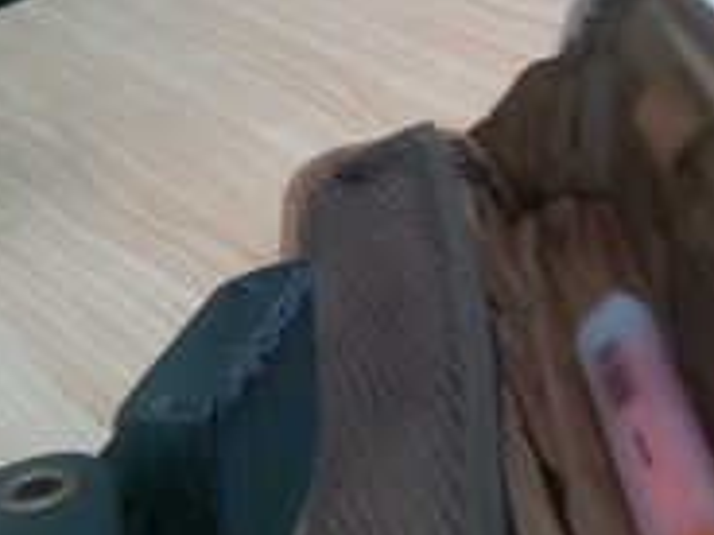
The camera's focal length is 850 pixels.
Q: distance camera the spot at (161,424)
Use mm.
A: The depth is 72 mm.
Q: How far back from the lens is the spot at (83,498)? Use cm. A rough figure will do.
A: I'd say 7 cm.
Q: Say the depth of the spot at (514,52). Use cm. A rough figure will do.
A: Estimated at 40 cm.
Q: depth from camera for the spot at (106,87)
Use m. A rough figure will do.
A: Roughly 0.44 m.
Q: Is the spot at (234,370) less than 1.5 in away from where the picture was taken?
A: No.
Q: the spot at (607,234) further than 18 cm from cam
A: Yes.
